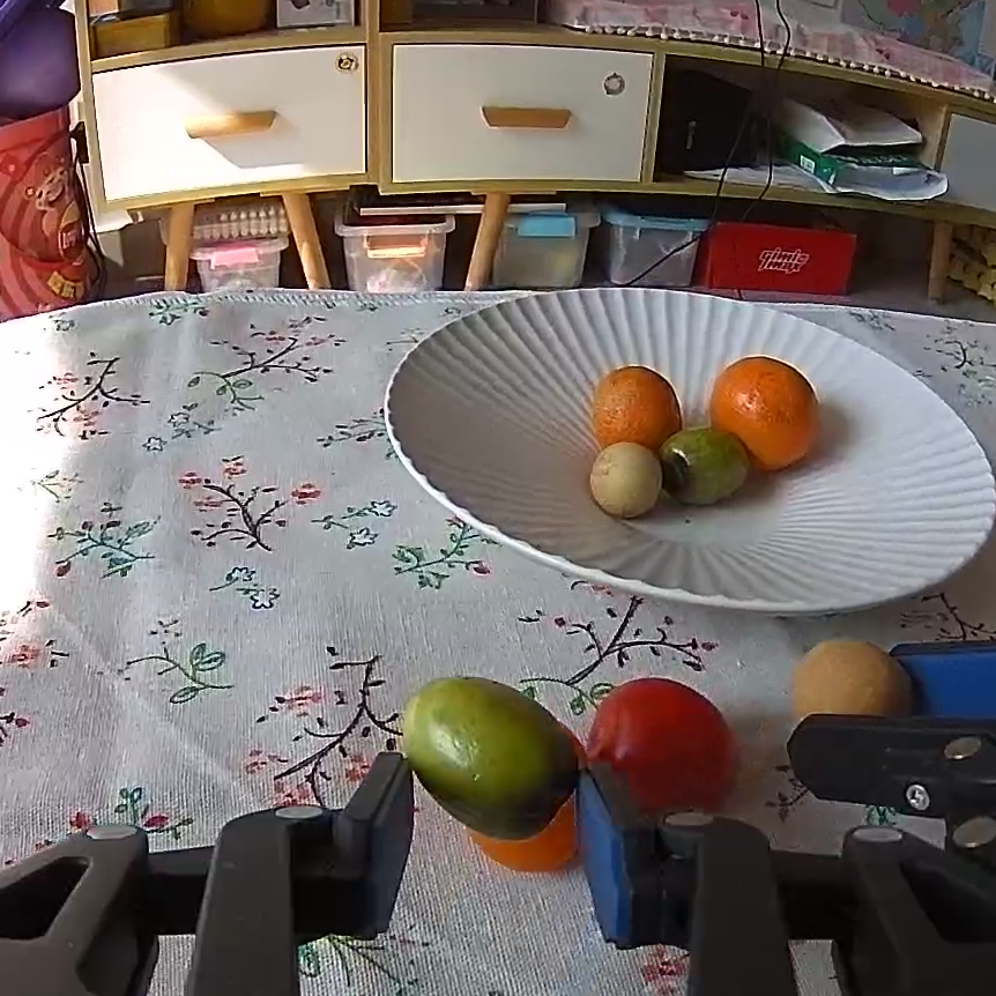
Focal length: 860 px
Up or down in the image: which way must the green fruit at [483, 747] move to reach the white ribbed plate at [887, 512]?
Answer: up
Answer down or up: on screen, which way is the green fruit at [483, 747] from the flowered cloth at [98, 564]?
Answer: down
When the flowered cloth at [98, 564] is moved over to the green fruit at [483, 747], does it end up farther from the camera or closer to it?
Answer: closer
